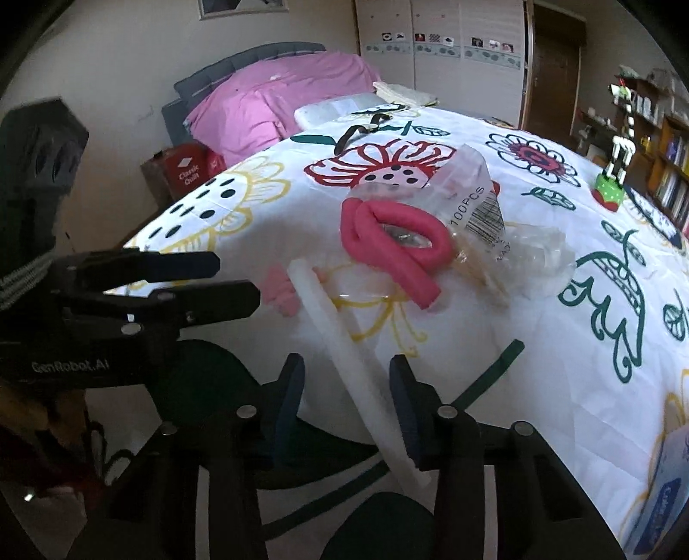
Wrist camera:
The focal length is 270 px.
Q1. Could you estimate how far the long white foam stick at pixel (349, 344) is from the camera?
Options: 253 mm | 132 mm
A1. 132 mm

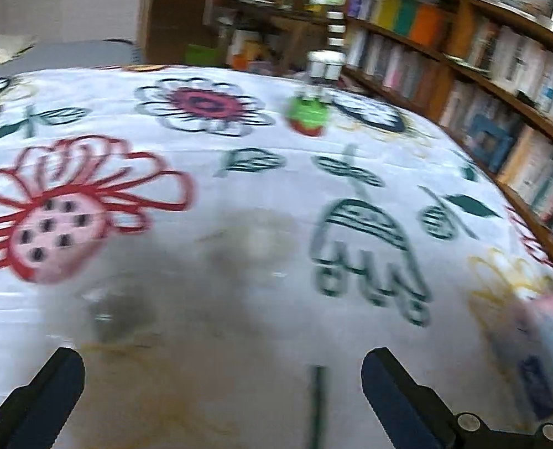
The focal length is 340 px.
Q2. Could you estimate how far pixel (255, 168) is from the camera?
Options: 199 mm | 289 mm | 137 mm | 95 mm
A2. 289 mm

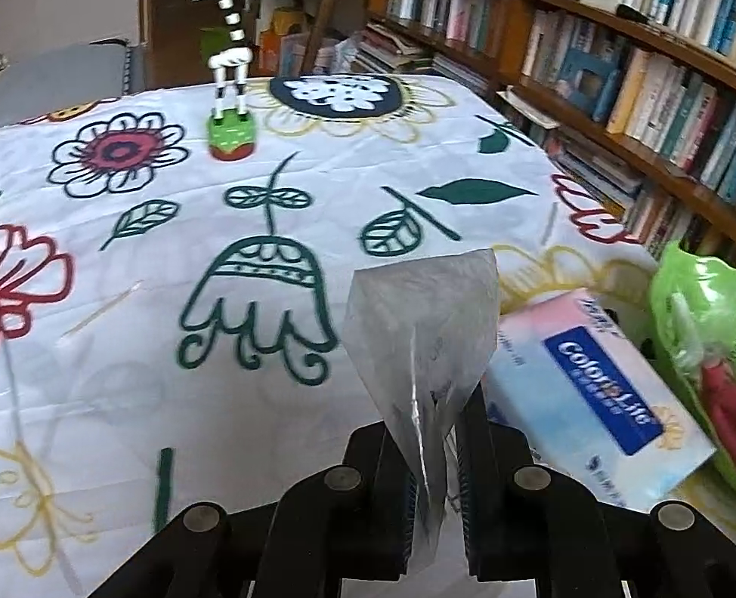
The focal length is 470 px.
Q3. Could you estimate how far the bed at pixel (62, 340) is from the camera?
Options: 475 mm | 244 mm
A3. 244 mm

